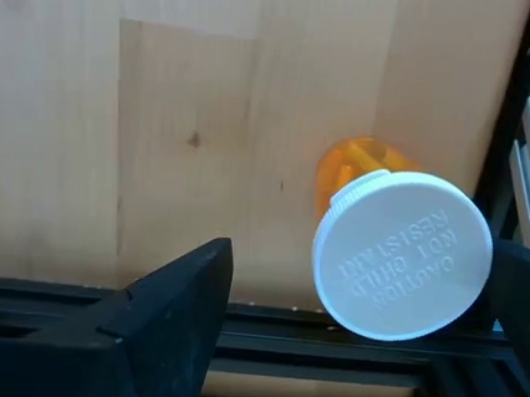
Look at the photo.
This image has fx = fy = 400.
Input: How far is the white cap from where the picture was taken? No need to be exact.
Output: around 4 inches
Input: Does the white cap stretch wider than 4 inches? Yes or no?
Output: no
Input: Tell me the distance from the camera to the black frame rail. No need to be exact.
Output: around 6 inches
